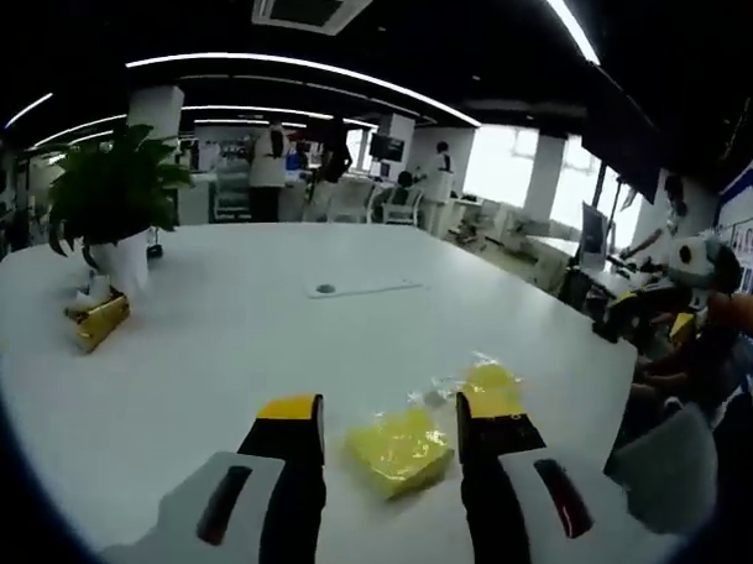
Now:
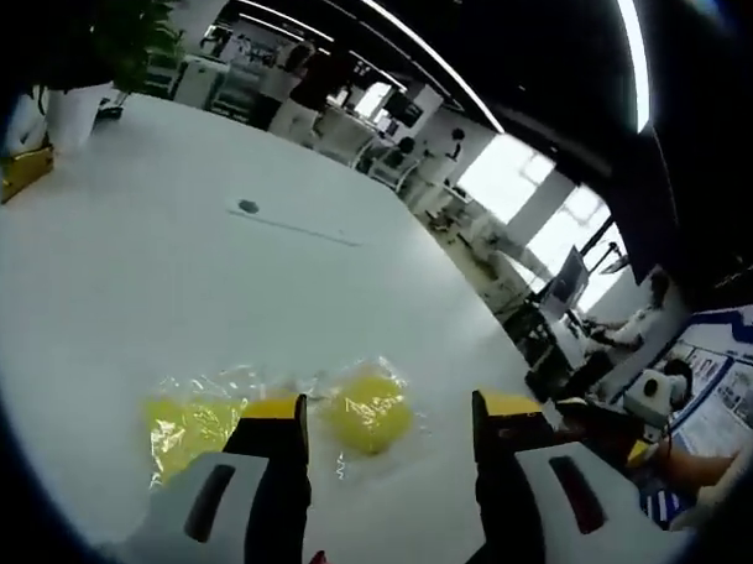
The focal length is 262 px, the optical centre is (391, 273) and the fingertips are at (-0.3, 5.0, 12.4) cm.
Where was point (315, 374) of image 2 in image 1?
[442, 380]
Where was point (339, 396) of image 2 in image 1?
[464, 386]
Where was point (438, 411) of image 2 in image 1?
[532, 375]
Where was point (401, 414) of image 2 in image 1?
[509, 386]
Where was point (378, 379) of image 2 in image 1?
[483, 365]
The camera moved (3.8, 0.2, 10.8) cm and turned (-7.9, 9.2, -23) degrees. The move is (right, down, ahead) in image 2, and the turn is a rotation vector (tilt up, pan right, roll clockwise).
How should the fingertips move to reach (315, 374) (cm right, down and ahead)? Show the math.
Match in image 1: (442, 380)
Lens distortion: too large to triangulate
Depth by eye ≈ 26.1 cm
Right of the camera ≈ -8.1 cm
Down from the camera ≈ 11.0 cm
Offset = (right, down, depth) − fingertips = (-8.1, 11.0, 26.1) − (-0.3, 5.0, 12.4) = (-7.8, 6.0, 13.7) cm
Would closing now pinch that exact spot? no
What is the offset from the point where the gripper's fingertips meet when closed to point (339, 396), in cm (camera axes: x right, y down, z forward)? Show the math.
Match in image 1: (464, 386)
Lens distortion: too large to triangulate
Depth by eye ≈ 22.3 cm
Right of the camera ≈ -4.8 cm
Down from the camera ≈ 11.5 cm
Offset = (right, down, depth) − fingertips = (-4.8, 11.5, 22.3) − (-0.3, 5.0, 12.4) = (-4.5, 6.5, 9.9) cm
Would closing now pinch that exact spot? no
